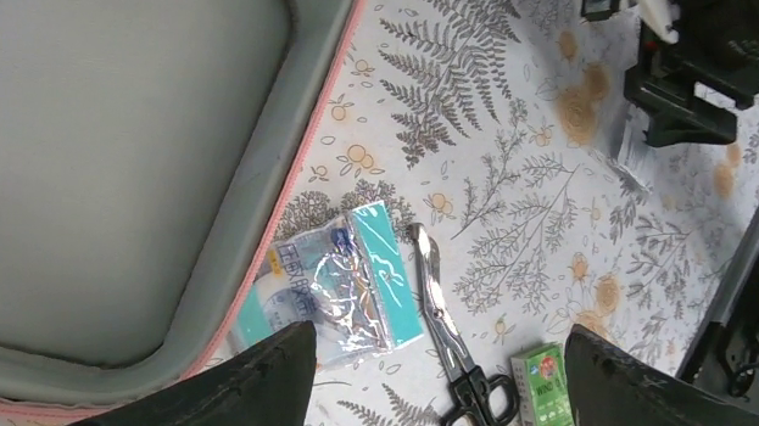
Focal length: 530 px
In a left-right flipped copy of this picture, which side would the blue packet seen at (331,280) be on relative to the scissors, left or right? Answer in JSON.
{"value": "right"}

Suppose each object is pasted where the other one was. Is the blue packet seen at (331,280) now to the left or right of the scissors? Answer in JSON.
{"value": "right"}

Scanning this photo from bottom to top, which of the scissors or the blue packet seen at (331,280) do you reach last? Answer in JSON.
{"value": "the blue packet"}

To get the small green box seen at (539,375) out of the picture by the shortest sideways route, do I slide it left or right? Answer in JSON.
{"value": "right"}

